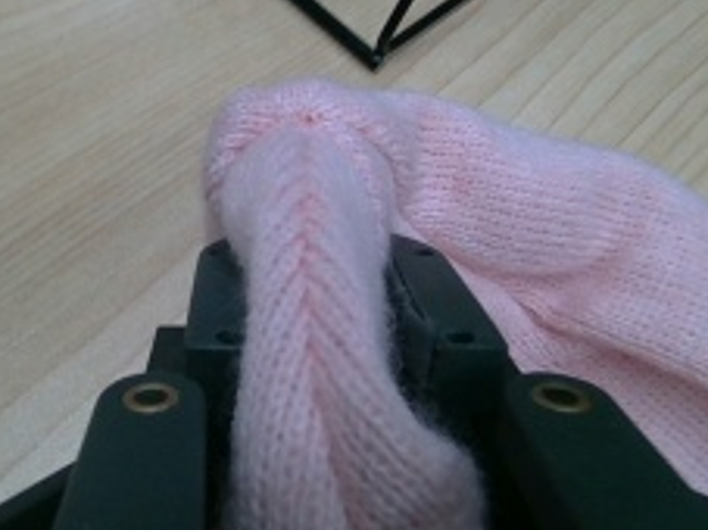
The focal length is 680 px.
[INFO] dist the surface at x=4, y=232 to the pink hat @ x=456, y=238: 106 mm
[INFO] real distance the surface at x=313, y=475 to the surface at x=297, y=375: 11 mm
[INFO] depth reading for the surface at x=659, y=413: 134 mm
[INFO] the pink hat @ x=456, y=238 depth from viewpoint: 133 mm
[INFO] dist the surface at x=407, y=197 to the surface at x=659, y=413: 61 mm
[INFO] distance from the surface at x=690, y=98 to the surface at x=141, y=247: 160 mm
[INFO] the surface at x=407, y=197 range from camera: 127 mm
